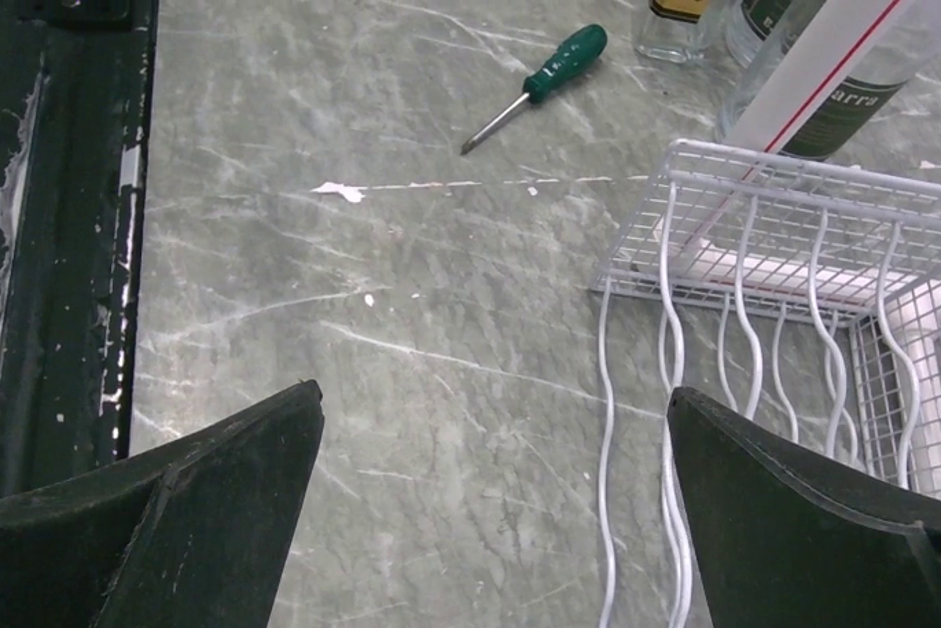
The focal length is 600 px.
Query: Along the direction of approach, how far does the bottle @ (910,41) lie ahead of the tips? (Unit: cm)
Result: 27.7
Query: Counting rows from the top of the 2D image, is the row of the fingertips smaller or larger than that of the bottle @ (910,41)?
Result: larger
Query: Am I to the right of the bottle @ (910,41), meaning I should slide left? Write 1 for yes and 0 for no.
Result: 0
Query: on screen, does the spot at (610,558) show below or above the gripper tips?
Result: below
